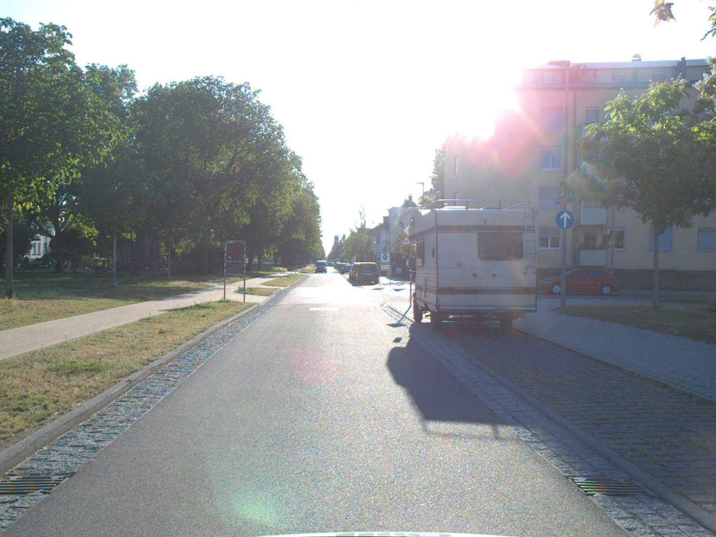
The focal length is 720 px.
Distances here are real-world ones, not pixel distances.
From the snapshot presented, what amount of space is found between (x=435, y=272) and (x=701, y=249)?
138 ft

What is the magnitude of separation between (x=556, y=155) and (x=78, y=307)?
40518 mm

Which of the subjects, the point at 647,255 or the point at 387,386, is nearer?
the point at 387,386

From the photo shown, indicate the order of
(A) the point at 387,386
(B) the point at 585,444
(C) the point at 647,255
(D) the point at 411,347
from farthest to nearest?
(C) the point at 647,255 → (D) the point at 411,347 → (A) the point at 387,386 → (B) the point at 585,444

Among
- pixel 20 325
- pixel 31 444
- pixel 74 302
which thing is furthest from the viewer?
pixel 74 302

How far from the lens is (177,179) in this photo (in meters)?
38.9

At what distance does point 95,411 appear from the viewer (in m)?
7.55

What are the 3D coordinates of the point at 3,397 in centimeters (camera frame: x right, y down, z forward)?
(-385, 134, 785)

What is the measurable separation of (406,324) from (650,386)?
32.9ft

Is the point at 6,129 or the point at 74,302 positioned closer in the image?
the point at 6,129

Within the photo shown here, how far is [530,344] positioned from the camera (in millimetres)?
13789

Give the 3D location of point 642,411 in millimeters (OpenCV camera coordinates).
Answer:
(3071, 1469, 7814)

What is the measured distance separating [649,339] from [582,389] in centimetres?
547

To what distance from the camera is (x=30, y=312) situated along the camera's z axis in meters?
17.1

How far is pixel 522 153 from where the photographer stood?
52524mm

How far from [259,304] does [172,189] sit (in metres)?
13.9

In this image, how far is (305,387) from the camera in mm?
8926

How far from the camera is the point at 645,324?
1639cm

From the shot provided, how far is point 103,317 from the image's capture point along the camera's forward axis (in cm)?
1766

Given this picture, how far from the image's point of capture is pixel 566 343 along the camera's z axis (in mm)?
13508

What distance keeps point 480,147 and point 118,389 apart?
153ft

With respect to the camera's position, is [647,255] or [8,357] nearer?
[8,357]

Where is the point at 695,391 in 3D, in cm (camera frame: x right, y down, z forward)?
(404, 140, 867)
